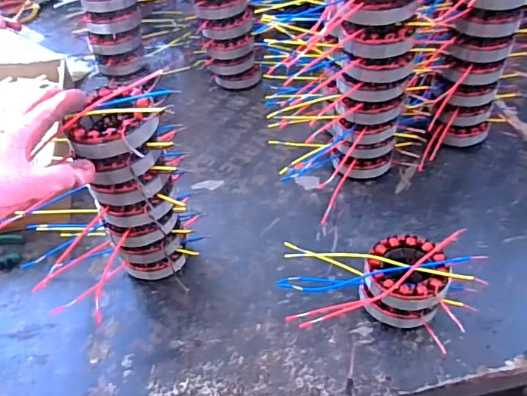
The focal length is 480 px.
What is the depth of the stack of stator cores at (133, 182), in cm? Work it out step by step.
Edges: (100, 89), (169, 276)
True span ≈ 21.5 cm
Span in the image = √((169 - 100)² + (276 - 89)²) = 199 px
Depth = focal length × true span / span in the image = 480 × 21.5 / 199 = 51.9 cm
